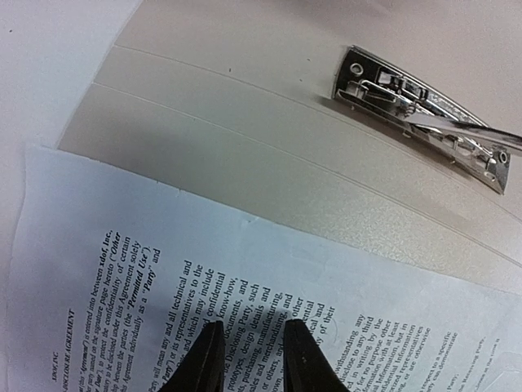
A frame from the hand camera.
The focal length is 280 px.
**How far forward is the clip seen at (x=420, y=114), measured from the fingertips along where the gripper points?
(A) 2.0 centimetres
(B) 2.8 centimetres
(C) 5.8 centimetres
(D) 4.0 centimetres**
D

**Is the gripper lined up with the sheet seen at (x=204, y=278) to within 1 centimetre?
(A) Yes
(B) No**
B

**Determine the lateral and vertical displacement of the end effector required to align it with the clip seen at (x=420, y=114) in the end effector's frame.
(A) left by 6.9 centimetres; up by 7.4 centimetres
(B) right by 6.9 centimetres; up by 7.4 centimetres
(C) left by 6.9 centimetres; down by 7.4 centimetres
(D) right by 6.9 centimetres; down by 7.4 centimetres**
B

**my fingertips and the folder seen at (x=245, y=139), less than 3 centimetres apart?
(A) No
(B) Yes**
A

